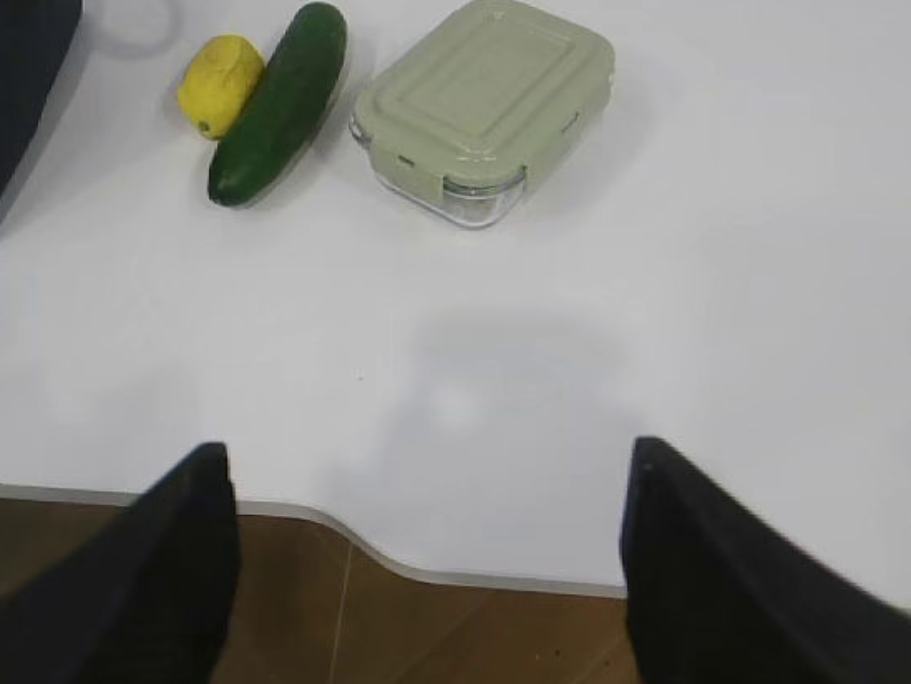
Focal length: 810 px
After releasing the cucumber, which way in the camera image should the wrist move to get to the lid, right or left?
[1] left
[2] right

2

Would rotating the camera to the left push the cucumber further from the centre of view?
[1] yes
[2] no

2

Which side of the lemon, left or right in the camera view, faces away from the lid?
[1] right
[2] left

2

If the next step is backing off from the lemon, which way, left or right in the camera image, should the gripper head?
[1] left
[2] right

2

